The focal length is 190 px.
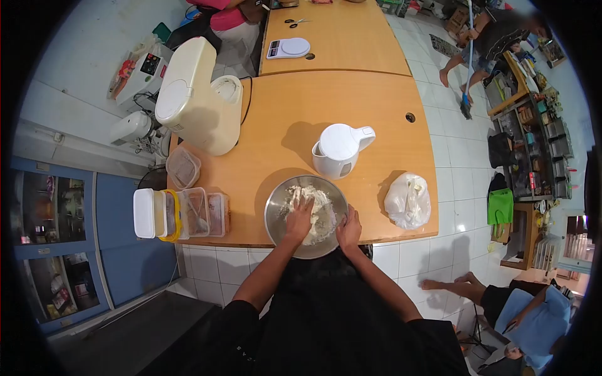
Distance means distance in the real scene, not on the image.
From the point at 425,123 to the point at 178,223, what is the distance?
1063 millimetres

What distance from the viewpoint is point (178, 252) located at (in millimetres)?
1366

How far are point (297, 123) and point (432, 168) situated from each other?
0.583 m

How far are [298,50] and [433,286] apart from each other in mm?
1896

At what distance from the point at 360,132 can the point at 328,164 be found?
0.202 m

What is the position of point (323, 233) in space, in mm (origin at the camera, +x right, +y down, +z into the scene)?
(65, 135, 675)

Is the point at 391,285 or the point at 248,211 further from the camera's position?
the point at 248,211

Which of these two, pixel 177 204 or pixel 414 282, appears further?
pixel 414 282

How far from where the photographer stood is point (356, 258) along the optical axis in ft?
1.615

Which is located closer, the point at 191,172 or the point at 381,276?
the point at 381,276

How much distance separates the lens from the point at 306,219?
606 mm

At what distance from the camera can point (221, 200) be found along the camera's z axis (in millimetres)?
638

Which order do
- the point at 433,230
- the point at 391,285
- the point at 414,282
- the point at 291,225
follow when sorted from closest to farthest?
1. the point at 391,285
2. the point at 291,225
3. the point at 433,230
4. the point at 414,282

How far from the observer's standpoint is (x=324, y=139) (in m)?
0.495

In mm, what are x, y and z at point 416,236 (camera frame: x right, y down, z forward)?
(441, 163, 660)

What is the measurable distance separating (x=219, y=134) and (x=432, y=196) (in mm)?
831

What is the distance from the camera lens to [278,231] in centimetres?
64.0

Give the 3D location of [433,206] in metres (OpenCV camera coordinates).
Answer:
(0.523, 0.048, 0.657)

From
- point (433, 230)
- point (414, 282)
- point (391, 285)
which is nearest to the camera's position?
point (391, 285)

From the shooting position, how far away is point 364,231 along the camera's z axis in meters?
0.686

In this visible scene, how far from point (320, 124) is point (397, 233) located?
511 millimetres

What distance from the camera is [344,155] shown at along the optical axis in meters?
0.487

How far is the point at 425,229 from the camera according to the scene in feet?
2.168
